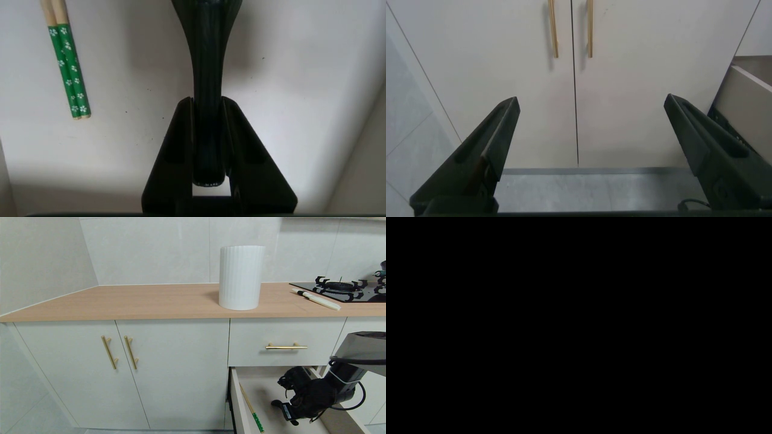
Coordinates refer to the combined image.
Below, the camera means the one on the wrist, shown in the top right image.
Q1. What's the distance to the cabinet doors at [627, 72] from the camera position, in centimeters? Number only.
A1. 51.6

Q2. What's the range from the camera to the spot at pixel [625, 117], in centimeters? Number only.
A2. 61.4

Q3. Compared with the spot at pixel [723, 118], is the spot at pixel [523, 207] closer to the camera? Return a boolean.
A3. false

